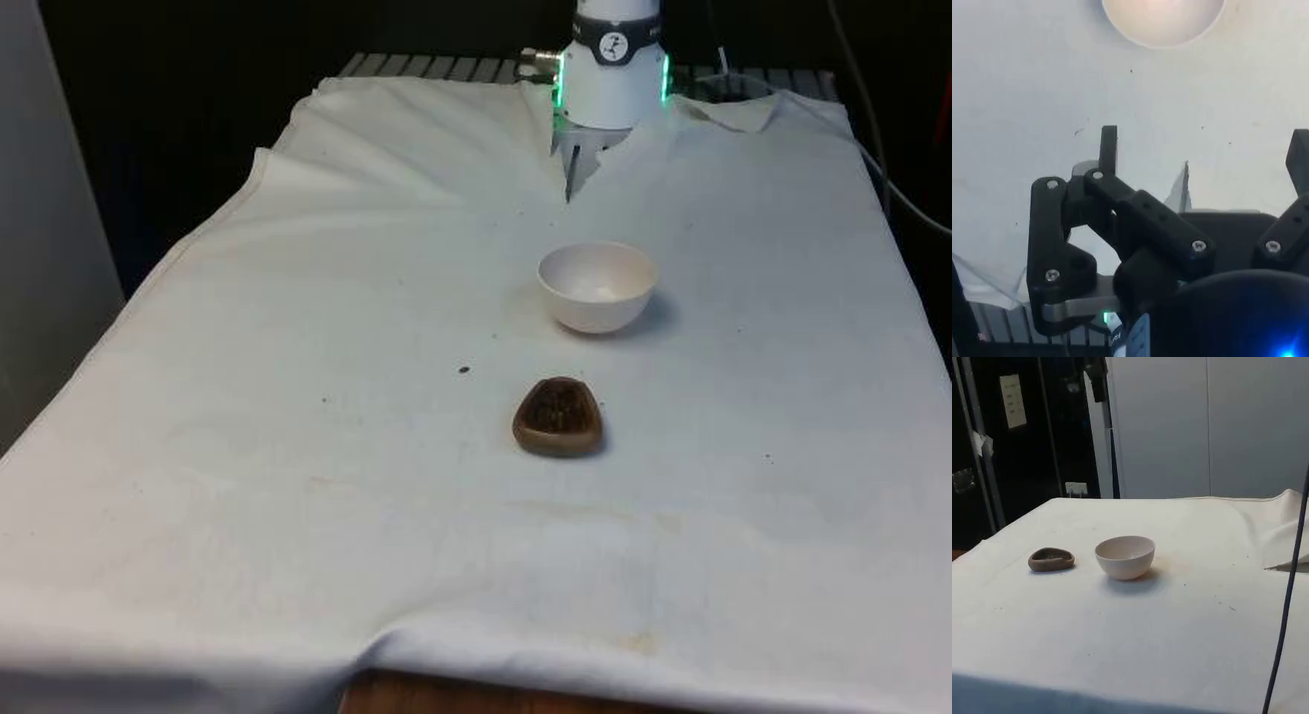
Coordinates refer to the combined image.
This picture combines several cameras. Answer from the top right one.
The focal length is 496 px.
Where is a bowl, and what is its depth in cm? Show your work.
Location: (1164, 20)
Edges: (1112, 24), (1213, 24)
Size in pixels = 1213 - 1112 = 101 px
Actual size ≈ 9.8 cm
Depth = focal length · actual size / size in pixels = 496 · 9.8 / 101 = 48.1 cm
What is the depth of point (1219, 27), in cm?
54.2
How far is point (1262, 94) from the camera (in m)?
0.60
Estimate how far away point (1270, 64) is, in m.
0.57
